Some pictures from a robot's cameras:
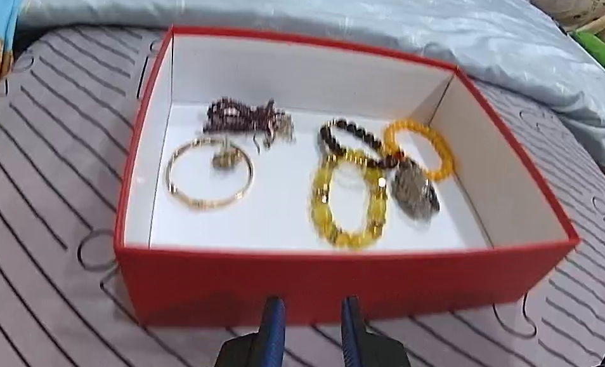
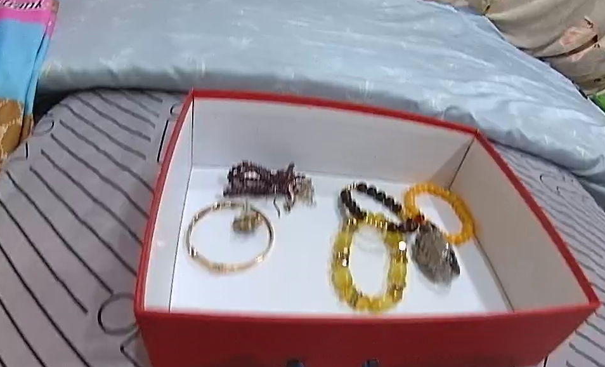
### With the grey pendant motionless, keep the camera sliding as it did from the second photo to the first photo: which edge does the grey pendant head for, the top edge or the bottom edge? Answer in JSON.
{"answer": "the top edge"}

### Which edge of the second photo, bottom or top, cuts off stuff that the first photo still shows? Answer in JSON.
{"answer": "bottom"}

